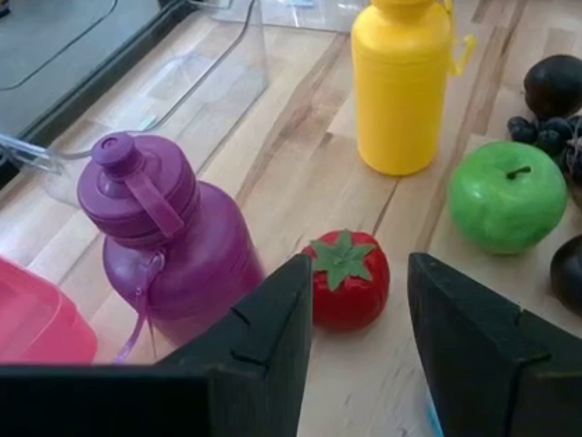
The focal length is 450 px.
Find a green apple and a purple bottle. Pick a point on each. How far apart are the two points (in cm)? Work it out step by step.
Green apple: at (506, 196), depth ≈ 29.9 cm
Purple bottle: at (170, 234), depth ≈ 18.0 cm
Difference in the image plane ≈ 18.4 cm
Depth difference = 29.9 − 18.0 = 11.9 cm
Total distance = √(difference in the image plane² + depth difference²) = √(18.4² + 11.9²) = 21.9 cm
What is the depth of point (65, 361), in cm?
30.3
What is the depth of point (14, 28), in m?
2.431
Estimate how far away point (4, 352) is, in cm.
33.6
